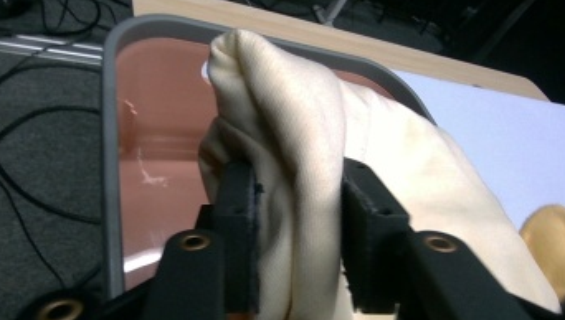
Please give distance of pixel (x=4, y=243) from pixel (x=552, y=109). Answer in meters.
1.109
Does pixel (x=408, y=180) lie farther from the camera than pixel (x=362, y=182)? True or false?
True
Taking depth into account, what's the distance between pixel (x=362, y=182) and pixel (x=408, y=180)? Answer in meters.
0.077
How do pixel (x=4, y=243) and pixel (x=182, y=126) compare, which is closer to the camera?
pixel (x=182, y=126)
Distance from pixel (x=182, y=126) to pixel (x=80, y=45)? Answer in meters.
1.118
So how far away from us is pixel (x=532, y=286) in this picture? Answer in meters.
0.145
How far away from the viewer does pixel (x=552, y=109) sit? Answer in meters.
0.649
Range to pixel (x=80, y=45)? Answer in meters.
1.117
